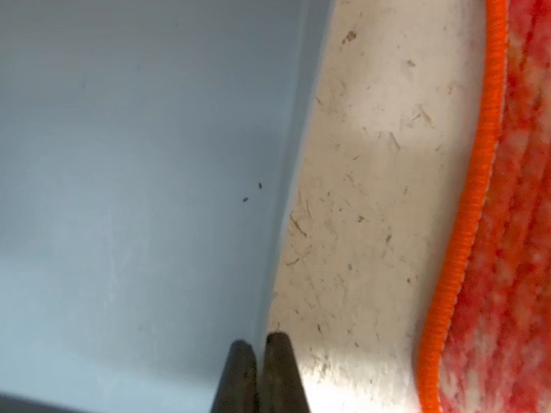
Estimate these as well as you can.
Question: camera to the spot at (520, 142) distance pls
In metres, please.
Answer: 0.116

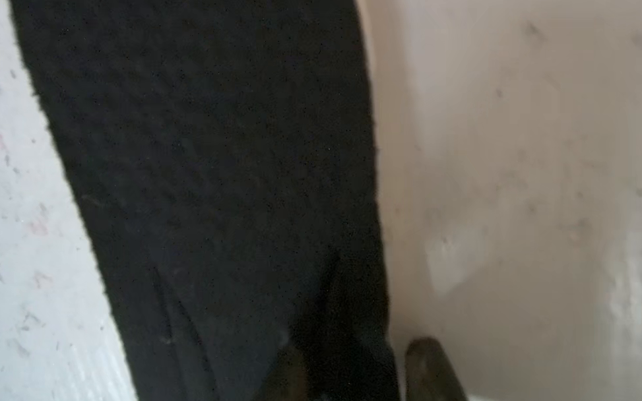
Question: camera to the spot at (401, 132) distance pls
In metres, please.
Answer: 0.087

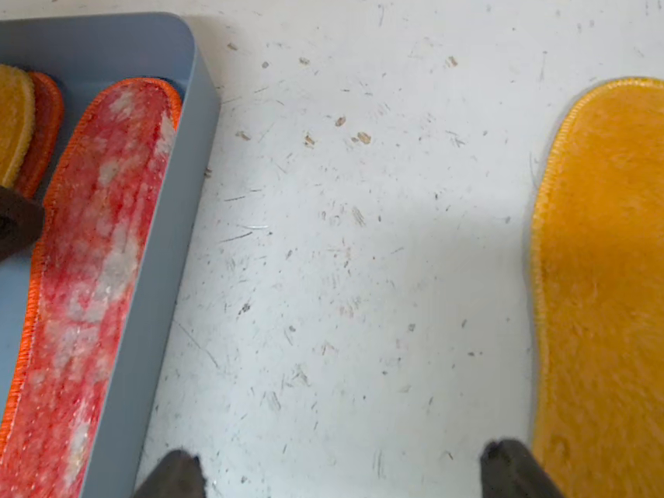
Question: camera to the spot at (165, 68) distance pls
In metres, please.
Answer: 0.263

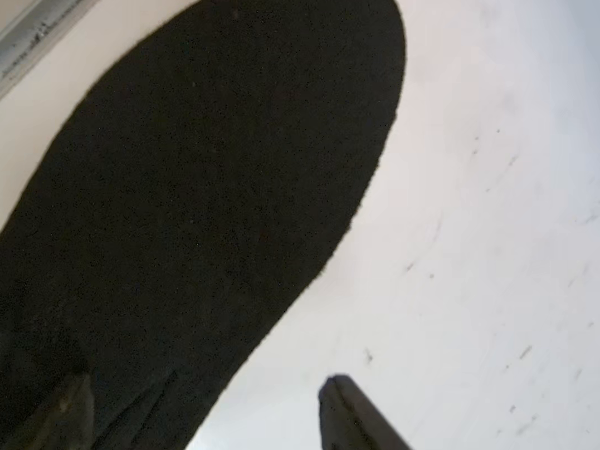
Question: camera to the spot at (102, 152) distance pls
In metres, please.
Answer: 0.081

